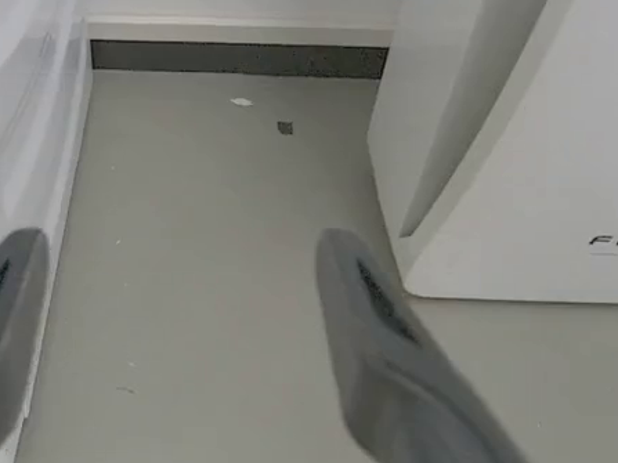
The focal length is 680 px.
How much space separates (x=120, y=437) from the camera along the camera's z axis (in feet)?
1.59

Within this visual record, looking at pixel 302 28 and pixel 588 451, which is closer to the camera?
pixel 588 451

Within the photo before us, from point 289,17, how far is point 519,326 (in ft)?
1.35

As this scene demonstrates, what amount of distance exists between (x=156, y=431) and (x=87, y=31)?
1.619ft

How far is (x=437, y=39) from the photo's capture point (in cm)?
52.1

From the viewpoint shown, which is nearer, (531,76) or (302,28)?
(531,76)

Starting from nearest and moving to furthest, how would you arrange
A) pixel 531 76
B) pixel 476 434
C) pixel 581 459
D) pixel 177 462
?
pixel 476 434, pixel 531 76, pixel 177 462, pixel 581 459

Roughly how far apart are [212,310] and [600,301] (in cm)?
32.5

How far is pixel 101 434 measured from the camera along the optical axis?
1.582 feet

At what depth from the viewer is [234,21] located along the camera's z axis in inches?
30.63

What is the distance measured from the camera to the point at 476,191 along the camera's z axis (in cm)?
50.2

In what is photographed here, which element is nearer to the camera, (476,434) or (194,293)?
(476,434)

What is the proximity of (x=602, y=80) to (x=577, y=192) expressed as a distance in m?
0.10

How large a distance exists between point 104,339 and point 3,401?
479 mm

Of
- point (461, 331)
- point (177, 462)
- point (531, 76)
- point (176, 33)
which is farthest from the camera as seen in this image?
point (176, 33)

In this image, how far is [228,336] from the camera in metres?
0.56

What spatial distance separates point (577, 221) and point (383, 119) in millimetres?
193

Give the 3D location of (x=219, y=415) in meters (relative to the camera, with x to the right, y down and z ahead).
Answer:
(-0.067, 0.138, 0.512)

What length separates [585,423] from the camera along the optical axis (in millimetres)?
564

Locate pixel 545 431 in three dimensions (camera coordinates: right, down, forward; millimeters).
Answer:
(173, 149, 553)

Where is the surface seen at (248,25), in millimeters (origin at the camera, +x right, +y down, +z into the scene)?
(-69, -238, 781)

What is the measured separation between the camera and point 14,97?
1.283 ft

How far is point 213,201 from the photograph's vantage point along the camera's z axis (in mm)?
671
